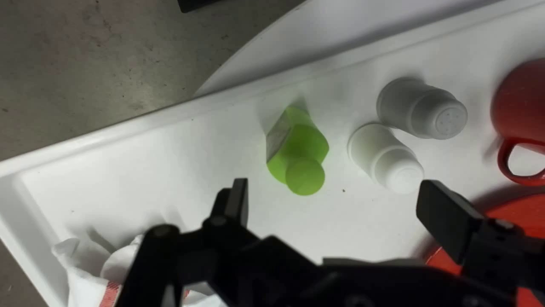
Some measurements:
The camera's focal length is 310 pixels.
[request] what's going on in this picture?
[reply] a black gripper is over a white tray holding a green bottle-like object, a grey one and a white one, with a red mug and a red round item off to the right.
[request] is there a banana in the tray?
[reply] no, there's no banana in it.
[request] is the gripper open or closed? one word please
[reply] open
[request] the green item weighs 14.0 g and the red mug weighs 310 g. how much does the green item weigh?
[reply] the green item weighs 14.0 g.
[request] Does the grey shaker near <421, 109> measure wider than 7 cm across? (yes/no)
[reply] No.
